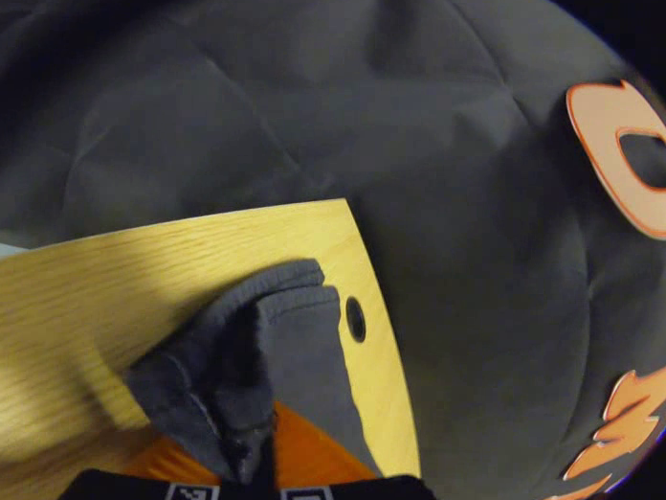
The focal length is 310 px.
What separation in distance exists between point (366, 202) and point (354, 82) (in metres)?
0.229

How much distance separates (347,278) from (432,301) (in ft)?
0.648

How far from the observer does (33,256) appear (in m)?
0.071

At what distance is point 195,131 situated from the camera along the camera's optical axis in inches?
16.92

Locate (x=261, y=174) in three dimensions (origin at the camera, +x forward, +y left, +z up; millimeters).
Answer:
(502, 116, 148)

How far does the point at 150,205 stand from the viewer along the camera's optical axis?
48.3 cm

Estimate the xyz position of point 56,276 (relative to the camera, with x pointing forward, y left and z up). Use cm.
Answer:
(7.9, 10.1, -0.9)

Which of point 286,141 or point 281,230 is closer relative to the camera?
point 281,230

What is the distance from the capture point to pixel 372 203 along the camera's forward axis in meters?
0.512

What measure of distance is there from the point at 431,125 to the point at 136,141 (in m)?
0.480

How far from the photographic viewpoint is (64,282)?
0.267ft

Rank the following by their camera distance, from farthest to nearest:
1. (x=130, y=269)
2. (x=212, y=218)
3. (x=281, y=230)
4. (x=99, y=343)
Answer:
(x=281, y=230) → (x=212, y=218) → (x=130, y=269) → (x=99, y=343)

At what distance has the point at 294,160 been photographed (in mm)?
500

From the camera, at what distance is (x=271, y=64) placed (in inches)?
15.39

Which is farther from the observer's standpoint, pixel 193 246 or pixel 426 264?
pixel 426 264

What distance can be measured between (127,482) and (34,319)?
72mm

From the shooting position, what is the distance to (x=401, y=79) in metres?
0.411

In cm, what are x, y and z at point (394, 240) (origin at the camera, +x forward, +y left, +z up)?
(51.3, -10.6, 1.8)

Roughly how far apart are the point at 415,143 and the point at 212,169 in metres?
0.339

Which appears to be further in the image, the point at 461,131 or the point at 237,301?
the point at 461,131

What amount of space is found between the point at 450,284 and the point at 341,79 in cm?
40.3

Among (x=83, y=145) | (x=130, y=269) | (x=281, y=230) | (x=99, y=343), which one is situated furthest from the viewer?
(x=83, y=145)

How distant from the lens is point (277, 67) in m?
0.396
